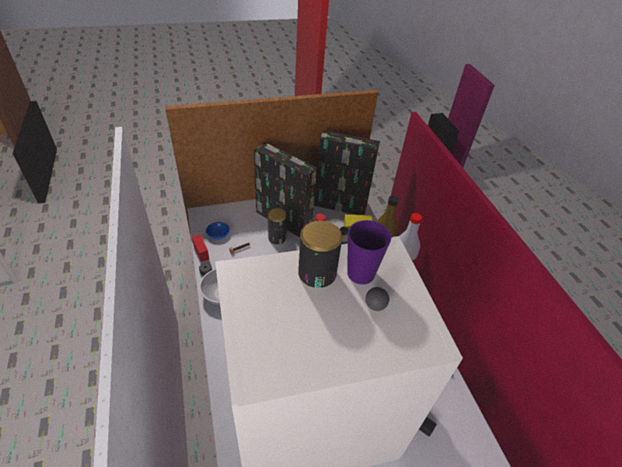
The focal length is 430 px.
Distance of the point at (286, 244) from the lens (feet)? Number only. 5.1
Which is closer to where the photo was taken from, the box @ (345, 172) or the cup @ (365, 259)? cup
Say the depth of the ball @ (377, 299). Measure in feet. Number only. 2.5
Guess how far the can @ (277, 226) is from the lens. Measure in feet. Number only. 4.9
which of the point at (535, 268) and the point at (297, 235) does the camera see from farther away point at (297, 235)
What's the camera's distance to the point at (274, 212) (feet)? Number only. 4.9
